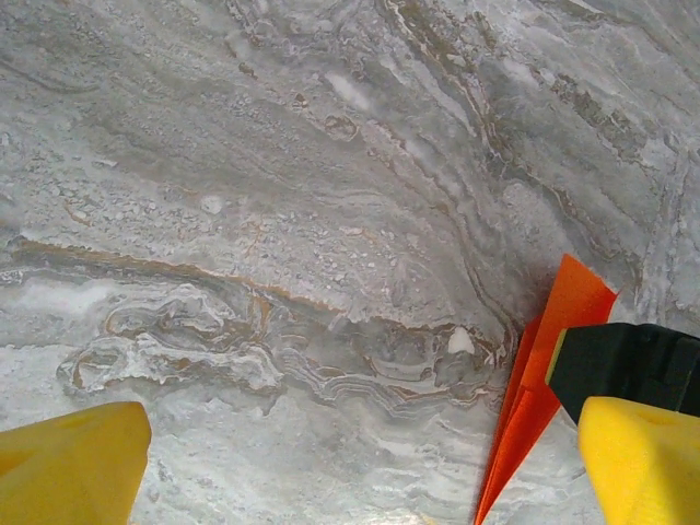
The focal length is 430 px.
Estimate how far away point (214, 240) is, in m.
0.230
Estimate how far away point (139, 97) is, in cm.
22.2
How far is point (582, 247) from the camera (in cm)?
34.7
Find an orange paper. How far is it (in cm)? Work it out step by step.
Pixel: (580, 301)
Endpoints: (508, 382), (558, 408)
Size in the image = √((558 − 508)² + (408 − 382)²) = 56 px
Physical size ≈ 3.8 cm
Distance from the camera = focal length × physical size / size in the image = 430 × 3.8 / 56 = 29.2 cm
